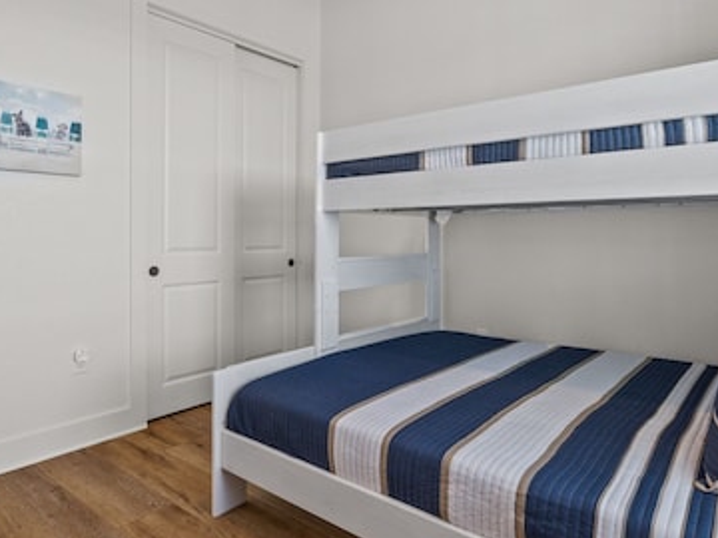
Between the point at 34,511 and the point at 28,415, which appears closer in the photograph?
the point at 34,511

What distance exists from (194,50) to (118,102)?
56 cm

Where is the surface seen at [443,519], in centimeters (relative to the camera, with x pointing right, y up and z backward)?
(21, -59, -126)

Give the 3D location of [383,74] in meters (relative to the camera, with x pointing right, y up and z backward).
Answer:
(0.16, 1.21, -3.10)

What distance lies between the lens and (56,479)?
217 centimetres

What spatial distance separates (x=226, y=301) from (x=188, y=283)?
0.27 m

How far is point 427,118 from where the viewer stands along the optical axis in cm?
179

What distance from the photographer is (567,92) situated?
1490 mm

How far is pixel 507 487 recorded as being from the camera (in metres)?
1.13

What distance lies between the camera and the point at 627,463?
3.79ft

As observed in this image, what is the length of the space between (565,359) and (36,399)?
2234 mm

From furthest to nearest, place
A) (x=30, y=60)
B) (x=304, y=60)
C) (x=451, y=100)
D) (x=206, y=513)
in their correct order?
(x=304, y=60), (x=451, y=100), (x=30, y=60), (x=206, y=513)

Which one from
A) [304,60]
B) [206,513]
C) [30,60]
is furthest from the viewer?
[304,60]

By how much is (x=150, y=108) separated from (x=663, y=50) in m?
2.44

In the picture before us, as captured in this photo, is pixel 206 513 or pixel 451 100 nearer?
pixel 206 513

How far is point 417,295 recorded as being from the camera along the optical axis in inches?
123

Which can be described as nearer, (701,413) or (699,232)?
(701,413)

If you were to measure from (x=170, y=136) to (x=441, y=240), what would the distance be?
1.56m

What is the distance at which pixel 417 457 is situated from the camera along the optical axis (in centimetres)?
130

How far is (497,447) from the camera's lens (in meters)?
1.26

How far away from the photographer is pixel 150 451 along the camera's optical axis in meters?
2.41

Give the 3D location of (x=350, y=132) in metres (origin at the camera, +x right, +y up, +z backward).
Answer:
(-0.03, 0.55, -2.02)

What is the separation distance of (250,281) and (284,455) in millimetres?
1720
